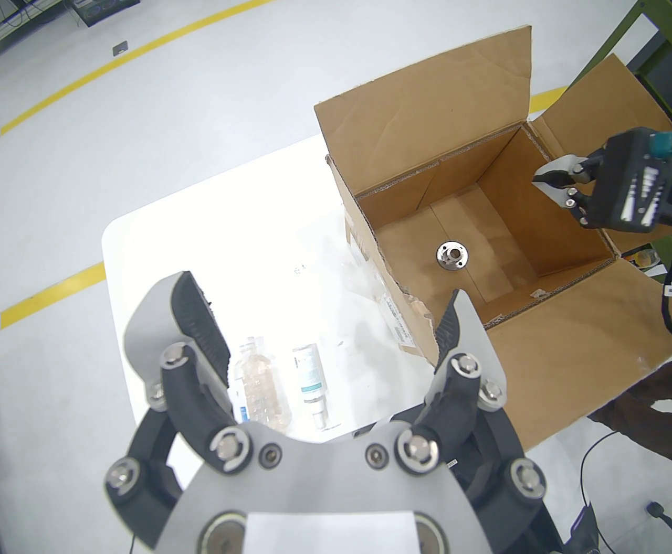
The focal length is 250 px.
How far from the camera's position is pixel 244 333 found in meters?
0.489

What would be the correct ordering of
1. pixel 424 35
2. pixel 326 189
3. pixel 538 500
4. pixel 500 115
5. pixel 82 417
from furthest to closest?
1. pixel 424 35
2. pixel 82 417
3. pixel 326 189
4. pixel 500 115
5. pixel 538 500

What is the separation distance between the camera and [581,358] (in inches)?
9.66

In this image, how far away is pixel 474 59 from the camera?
11.50 inches

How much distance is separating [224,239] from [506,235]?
0.570m

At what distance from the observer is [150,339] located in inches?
3.38

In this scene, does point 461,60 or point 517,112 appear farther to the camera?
point 517,112

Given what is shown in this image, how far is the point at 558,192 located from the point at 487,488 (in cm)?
32.4

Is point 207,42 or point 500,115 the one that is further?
point 207,42

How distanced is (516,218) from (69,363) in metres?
1.821

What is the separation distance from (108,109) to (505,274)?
1.950m

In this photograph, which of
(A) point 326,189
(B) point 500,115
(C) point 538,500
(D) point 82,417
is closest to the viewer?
(C) point 538,500

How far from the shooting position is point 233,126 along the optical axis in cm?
121.8

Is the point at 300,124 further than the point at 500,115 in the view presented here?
Yes

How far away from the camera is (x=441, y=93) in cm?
30.7

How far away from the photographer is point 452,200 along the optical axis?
19.74 inches

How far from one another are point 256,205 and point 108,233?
36.3cm

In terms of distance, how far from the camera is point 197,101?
4.106 feet

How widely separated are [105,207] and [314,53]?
133.8 centimetres

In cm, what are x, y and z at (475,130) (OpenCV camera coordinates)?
(21.0, -21.2, 34.3)

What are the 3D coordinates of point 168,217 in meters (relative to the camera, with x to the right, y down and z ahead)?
(-0.358, -0.140, 0.556)

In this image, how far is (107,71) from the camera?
1.318 m

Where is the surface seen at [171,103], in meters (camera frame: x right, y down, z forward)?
(-0.818, -0.925, 1.254)
